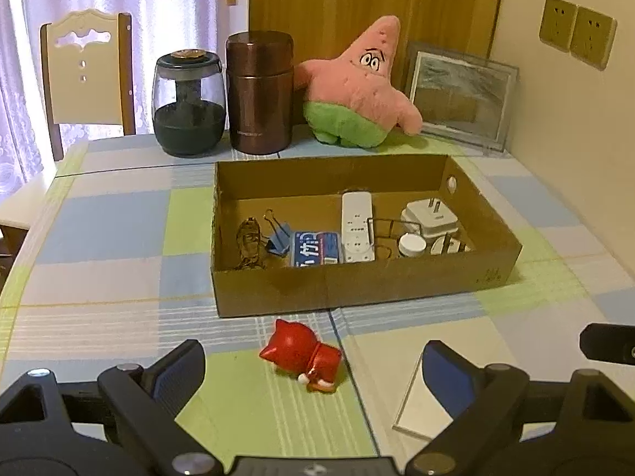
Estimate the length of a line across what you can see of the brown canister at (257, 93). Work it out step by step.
Physical size: about 10.6 cm
Edges: (227, 93), (293, 93)
Size in the image = 293 - 227 = 66 px
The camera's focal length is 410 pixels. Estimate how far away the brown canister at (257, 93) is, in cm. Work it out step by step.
Distance = focal length * physical size / size in the image = 410 * 10.6 / 66 = 65.8 cm
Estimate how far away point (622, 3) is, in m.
0.403
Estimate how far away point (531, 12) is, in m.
0.603
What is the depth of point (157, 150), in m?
0.661
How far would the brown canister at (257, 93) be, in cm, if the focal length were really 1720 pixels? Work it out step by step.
Distance = focal length * physical size / size in the image = 1720 * 10.6 / 66 = 276.2 cm
